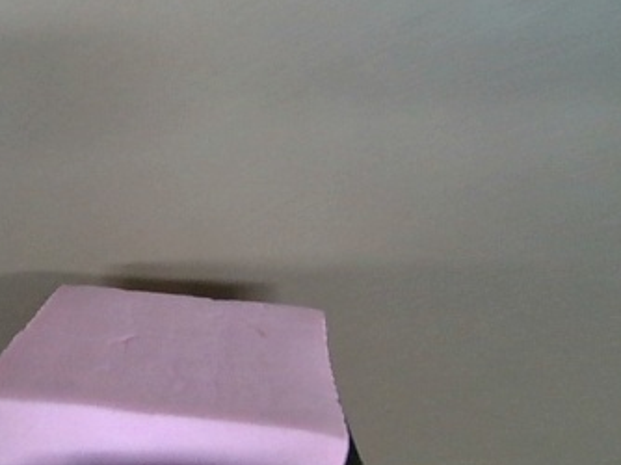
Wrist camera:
* **greater camera distance (the lifted block at (155, 404), pixel (512, 170)):** Pixel (512, 170).
* **pixel (292, 172) depth:** 19.1 cm.
* **pixel (95, 438) depth from viewpoint:** 11.7 cm.
* **true distance pixel (512, 170) to the lifted block at (155, 404):** 12.4 cm.
* **camera range to pixel (326, 149):** 19.1 cm.
* **z offset pixel (409, 328) from pixel (290, 53):** 3.0 cm.
* **distance camera to pixel (581, 10):** 19.4 cm.
